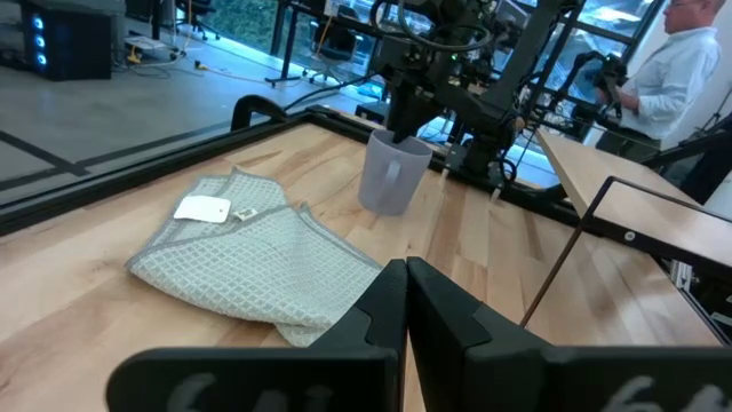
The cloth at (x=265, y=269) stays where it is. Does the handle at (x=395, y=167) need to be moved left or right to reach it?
left
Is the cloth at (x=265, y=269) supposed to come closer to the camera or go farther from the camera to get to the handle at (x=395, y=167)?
farther
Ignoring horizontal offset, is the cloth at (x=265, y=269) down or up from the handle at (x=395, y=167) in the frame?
down
